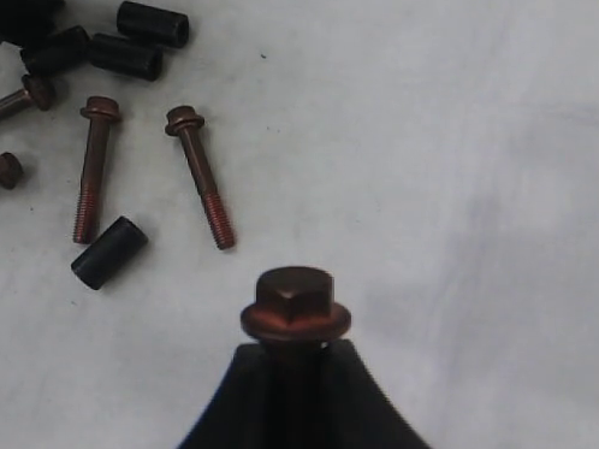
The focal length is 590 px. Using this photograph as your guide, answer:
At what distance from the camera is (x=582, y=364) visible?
0.27 metres

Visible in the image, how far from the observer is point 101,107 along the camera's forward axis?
0.951ft

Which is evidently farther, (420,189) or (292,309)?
(420,189)

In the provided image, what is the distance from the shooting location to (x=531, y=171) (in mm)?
287

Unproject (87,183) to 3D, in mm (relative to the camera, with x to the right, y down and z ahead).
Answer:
(-105, -20, 291)

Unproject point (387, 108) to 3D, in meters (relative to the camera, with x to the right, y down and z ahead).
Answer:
(0.045, -0.058, 0.297)

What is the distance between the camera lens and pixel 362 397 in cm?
9.3

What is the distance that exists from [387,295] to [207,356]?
9.0 cm

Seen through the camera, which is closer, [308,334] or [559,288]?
[308,334]

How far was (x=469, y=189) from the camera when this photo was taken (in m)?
0.29

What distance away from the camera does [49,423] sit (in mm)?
280

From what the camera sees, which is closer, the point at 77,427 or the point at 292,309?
the point at 292,309

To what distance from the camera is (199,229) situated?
0.957 ft

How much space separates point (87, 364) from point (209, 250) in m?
0.08

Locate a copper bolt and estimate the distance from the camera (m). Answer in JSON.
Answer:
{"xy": [297, 303], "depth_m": 0.100}

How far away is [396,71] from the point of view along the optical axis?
0.983 feet

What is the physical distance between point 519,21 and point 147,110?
19.6cm

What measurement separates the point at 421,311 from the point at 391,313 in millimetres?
14
